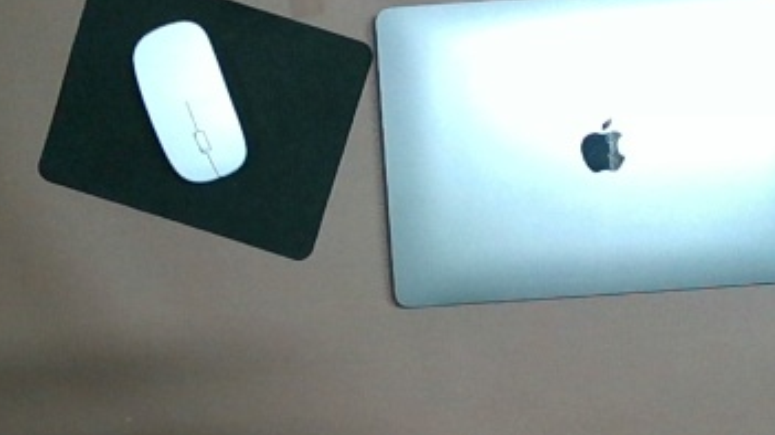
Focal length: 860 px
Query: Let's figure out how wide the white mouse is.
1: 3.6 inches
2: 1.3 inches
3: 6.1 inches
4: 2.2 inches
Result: 4
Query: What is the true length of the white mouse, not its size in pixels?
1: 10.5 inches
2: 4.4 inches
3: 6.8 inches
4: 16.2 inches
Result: 2
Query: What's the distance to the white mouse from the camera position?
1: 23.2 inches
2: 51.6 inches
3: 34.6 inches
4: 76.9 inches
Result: 1
